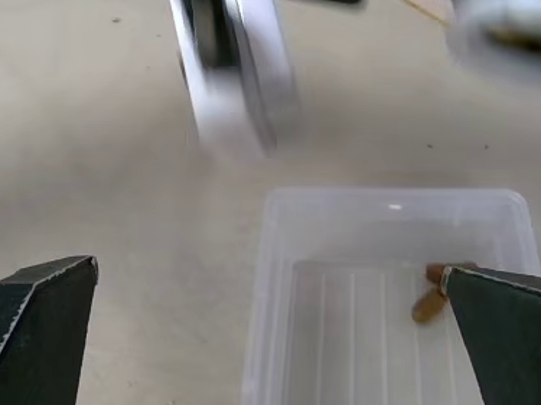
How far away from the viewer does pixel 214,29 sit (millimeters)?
138 mm
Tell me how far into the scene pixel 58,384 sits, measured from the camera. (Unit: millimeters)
78 mm
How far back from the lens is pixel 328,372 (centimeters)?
24.0 cm
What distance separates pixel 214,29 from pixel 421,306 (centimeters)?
16.4 cm
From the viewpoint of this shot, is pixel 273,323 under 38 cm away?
Yep
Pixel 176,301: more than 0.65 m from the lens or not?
Nope
